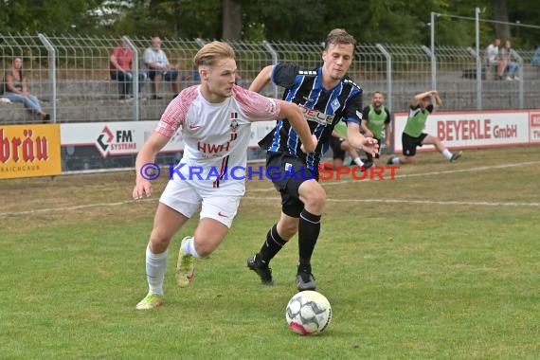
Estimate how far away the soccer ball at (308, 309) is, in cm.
656.6
